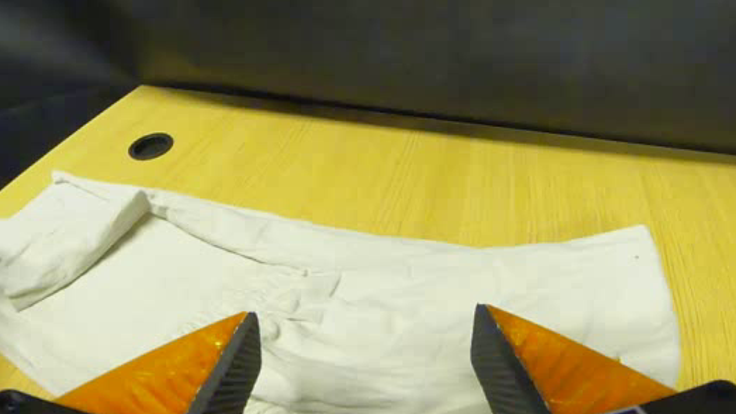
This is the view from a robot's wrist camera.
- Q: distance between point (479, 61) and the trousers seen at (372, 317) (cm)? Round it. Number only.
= 27
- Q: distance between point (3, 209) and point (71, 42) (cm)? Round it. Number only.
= 24
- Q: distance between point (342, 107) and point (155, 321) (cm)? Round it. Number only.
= 34
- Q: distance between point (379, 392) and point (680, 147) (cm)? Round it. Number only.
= 42
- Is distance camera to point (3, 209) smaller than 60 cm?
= Yes
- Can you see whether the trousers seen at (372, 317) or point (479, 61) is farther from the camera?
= point (479, 61)
